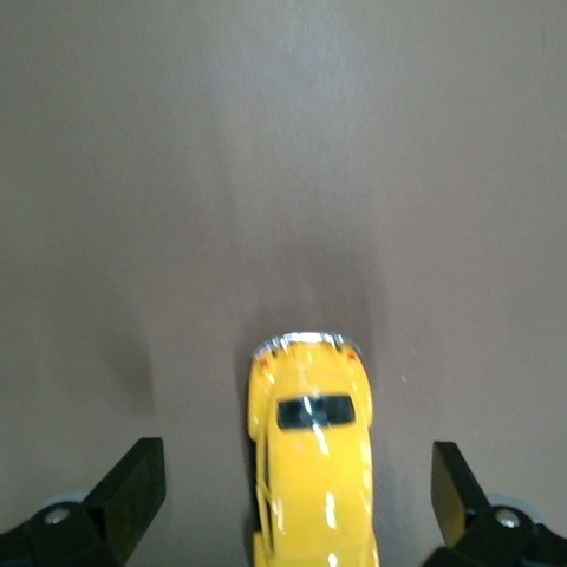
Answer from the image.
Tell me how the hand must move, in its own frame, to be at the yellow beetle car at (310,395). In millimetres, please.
right by 3, up by 24, back by 8
